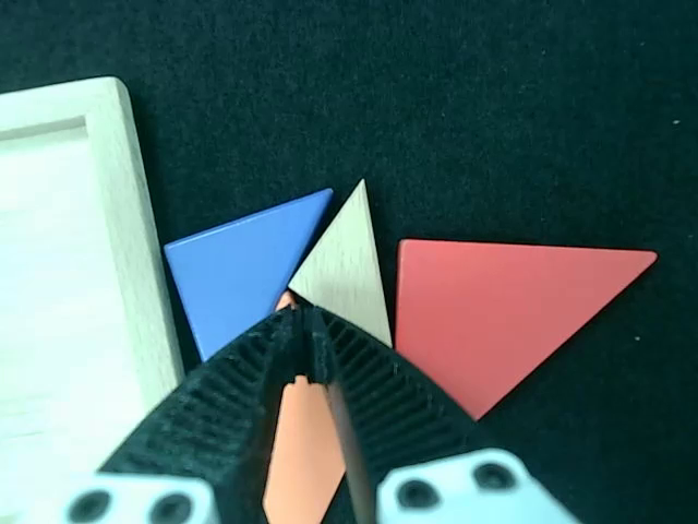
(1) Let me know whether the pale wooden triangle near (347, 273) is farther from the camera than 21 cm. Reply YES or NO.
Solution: NO
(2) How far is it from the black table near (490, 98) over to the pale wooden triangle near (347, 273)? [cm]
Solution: About 6 cm.
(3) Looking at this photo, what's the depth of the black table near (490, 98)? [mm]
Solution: 139 mm.
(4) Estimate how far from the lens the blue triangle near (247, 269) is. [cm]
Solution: The camera is 13 cm from the blue triangle near (247, 269).
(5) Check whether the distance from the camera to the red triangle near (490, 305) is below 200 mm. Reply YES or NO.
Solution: YES
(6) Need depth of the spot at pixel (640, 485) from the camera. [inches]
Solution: About 5 in from the camera.
